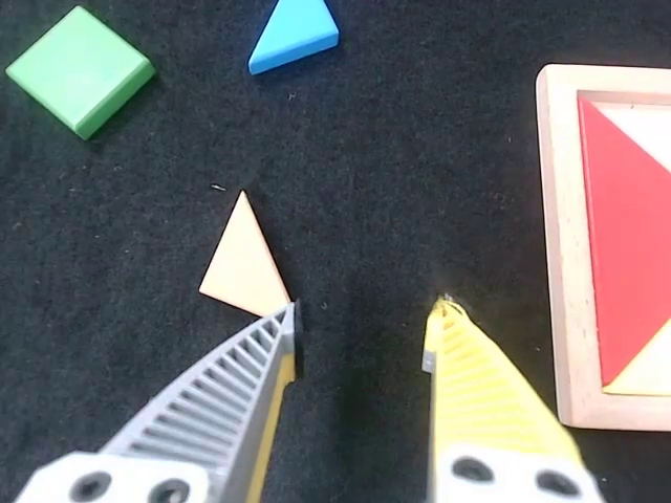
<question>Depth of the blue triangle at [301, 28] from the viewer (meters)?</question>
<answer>0.17 m</answer>
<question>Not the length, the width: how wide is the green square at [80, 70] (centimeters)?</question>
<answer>4 cm</answer>
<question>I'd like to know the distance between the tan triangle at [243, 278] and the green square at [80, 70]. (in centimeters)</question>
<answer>9 cm</answer>
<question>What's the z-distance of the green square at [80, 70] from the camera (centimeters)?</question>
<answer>16 cm</answer>
